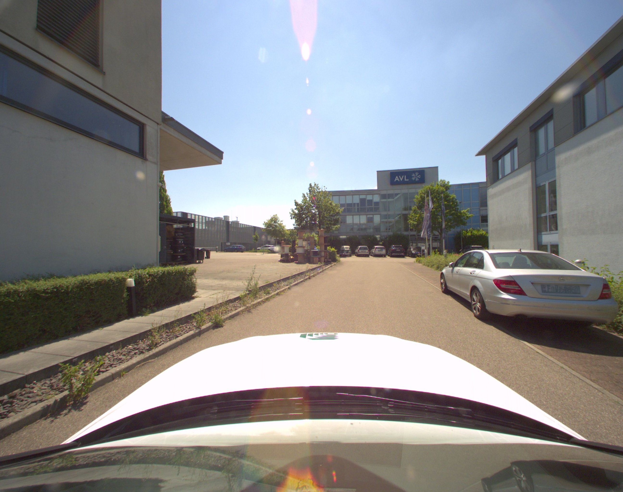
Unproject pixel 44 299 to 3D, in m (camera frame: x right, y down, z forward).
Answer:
(-3.88, 0.77, 3.34)

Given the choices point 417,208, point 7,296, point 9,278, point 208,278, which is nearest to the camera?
point 7,296

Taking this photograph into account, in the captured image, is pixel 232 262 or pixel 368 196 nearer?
pixel 232 262

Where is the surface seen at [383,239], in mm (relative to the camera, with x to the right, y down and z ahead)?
(10731, -826, 37014)

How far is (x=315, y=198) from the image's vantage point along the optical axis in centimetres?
3265

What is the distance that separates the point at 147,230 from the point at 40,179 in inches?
85.9

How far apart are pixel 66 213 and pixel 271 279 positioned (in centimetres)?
642

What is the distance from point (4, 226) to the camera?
147 inches

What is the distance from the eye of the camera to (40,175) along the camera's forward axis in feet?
13.6

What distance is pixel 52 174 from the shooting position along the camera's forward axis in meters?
4.32

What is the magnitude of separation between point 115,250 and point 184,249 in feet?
48.3

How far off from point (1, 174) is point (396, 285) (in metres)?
10.1

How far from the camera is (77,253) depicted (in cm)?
468

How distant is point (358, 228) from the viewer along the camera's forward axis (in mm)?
41639

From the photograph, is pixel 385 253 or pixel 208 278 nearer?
pixel 208 278

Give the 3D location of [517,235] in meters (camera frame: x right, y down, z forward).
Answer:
(12.81, -0.58, 14.80)

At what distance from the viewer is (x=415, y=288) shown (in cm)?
837

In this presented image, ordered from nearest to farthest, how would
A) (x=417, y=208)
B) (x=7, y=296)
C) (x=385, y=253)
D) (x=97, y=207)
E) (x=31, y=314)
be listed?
(x=7, y=296)
(x=31, y=314)
(x=97, y=207)
(x=385, y=253)
(x=417, y=208)

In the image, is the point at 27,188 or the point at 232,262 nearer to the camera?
the point at 27,188

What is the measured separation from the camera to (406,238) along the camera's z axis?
36838 millimetres

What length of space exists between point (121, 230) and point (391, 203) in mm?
42212

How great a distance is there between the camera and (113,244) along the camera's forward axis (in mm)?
5324

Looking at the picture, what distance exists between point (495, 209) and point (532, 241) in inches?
202
